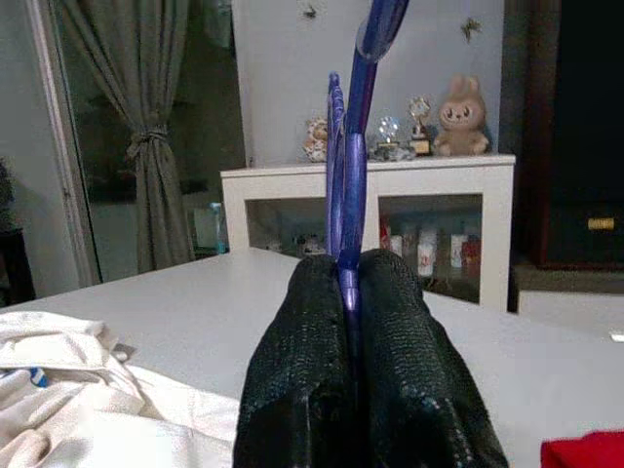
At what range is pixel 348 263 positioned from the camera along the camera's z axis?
0.091 metres

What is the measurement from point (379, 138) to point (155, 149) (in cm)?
89.1

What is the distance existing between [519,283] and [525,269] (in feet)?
0.152

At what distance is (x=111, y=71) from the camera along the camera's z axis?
159.8 centimetres

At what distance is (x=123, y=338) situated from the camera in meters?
0.526

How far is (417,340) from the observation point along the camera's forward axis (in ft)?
0.206

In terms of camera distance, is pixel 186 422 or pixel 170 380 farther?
pixel 170 380

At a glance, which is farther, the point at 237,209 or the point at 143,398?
the point at 237,209

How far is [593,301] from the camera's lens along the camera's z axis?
93.5cm

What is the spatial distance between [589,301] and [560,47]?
59.6 cm

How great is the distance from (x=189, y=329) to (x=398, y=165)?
0.665m

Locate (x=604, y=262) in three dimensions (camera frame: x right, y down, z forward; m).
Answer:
(0.715, 0.085, 0.955)

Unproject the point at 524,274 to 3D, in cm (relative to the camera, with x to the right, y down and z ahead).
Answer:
(54.1, 11.8, 99.6)

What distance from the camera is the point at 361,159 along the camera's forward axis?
0.290ft

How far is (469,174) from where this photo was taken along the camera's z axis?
3.118 ft

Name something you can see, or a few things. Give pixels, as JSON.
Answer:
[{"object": "purple hanger", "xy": [353, 146]}]

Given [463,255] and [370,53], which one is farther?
[463,255]

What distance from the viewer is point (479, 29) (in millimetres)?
1256
